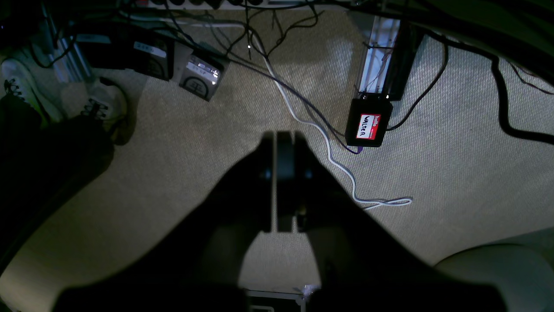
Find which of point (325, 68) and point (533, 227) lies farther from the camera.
The farther one is point (533, 227).

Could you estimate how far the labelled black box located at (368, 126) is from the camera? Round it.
Around 25 inches.

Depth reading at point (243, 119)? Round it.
Maybe 30 inches.

